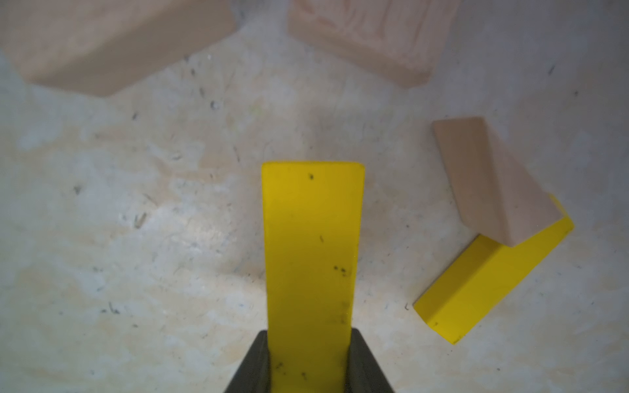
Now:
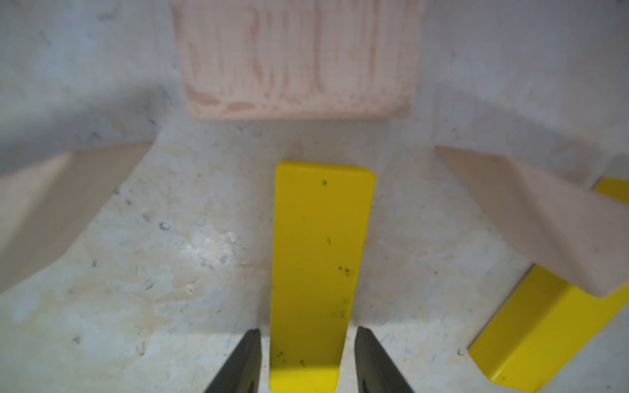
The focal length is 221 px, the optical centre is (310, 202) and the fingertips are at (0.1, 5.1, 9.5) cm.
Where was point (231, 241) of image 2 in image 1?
[265, 141]
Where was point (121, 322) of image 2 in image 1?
[133, 185]
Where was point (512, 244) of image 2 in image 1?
[463, 217]
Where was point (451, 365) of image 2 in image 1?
[398, 318]
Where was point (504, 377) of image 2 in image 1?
[436, 323]
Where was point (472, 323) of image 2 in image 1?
[421, 281]
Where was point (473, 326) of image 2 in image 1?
[421, 284]
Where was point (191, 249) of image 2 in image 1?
[228, 135]
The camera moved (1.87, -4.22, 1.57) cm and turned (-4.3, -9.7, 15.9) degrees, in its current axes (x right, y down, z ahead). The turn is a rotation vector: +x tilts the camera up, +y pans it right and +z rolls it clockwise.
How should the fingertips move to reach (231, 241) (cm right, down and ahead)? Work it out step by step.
Same point in image 1: (265, 141)
Lens distortion: small
Without the rotation = (265, 141) rotated by (4.3, 9.7, -15.9) degrees = (285, 134)
Disparity in y = 134 − 241 = -107 px
Pixels from centre = 134 − 202 = -68 px
Depth = (focal length × move down − pixels from centre × move ahead) / disparity = (221 × (-4.22) − (-68) × 1.57) / (-107) = (-932.62 − (-106.76)) / (-107) = -825.86 / (-107) = 7.7 cm
Right of the camera = (x − centre x) × depth / focal length = (231 − 310) × 7.7 / 221 = -2.8 cm
Down from the camera = (y − centre y) × depth / focal length = (241 − 202) × 7.7 / 221 = 1.4 cm
From the fingertips = (right, down, depth) − fingertips = (-2.8, 1.4, 7.7) − (0.1, 5.1, 9.5) = (-2.9, -3.7, -1.8) cm
Would closing now pinch that exact spot? no
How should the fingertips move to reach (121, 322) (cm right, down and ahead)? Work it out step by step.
Same point in image 1: (133, 185)
Lens distortion: small
Without the rotation = (133, 185) rotated by (4.3, 9.7, -15.9) degrees = (187, 210)
Disparity in y = 210 − 322 = -112 px
Pixels from centre = 210 − 202 = 8 px
Depth = (focal length × move down − pixels from centre × move ahead) / disparity = (221 × (-4.22) − 8 × 1.57) / (-112) = (-932.62 − 12.56) / (-112) = -945.18 / (-112) = 8.4 cm
Right of the camera ≈ -7.3 cm
Down from the camera ≈ 4.3 cm
From the fingertips = (right, down, depth) − fingertips = (-7.3, 4.3, 8.4) − (0.1, 5.1, 9.5) = (-7.4, -0.8, -1.1) cm
Would closing now pinch that exact spot? no
